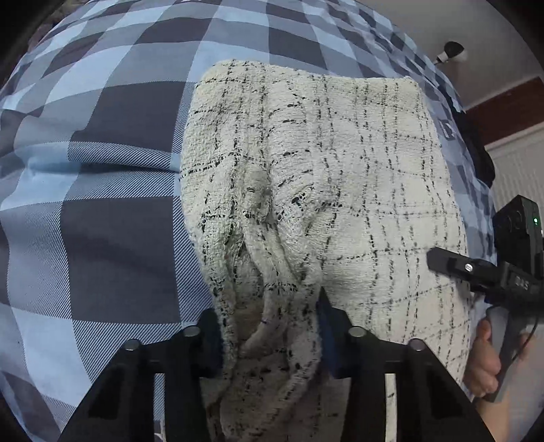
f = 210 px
I want to know how far the point at [271, 291] is from the camera. approx. 4.0 inches
Tell me the distance from the camera to the point at [262, 242]. approx. 4.2 inches
How much distance separates the camera from the point at [273, 118]? approx. 4.7 inches
For this image, determine the depth of the point at [154, 325]. approx. 3.8 inches
i need the depth for the point at [129, 166] approx. 3.9 inches
Depth estimate for the point at [365, 321], please. approx. 4.8 inches
